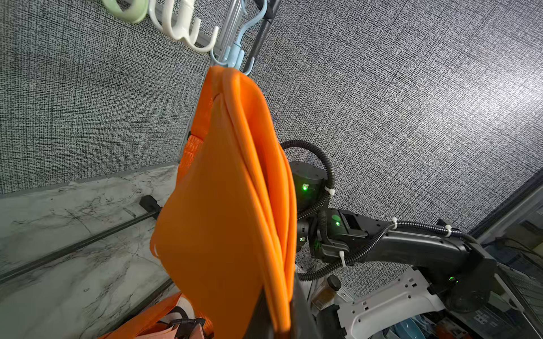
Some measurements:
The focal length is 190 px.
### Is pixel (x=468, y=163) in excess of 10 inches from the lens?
Yes

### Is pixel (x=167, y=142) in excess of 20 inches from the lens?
Yes

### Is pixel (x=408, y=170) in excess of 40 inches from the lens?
No

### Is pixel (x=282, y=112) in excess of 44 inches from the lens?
No

